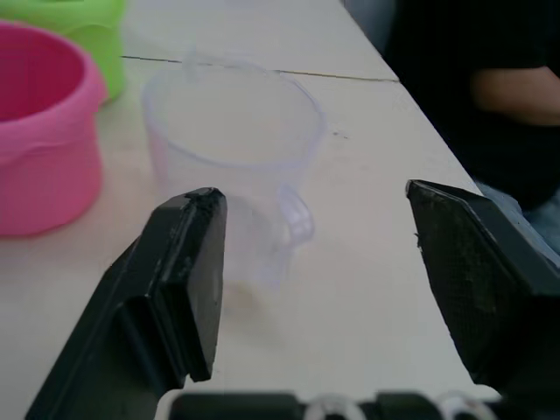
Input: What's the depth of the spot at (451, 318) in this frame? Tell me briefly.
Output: The spot at (451, 318) sits about 0.074 meters away.
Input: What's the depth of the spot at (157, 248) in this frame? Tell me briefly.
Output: The spot at (157, 248) sits about 0.063 meters away.
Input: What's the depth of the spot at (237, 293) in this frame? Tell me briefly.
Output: The spot at (237, 293) sits about 0.191 meters away.
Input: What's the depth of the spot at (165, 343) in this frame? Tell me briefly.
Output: The spot at (165, 343) sits about 0.060 meters away.
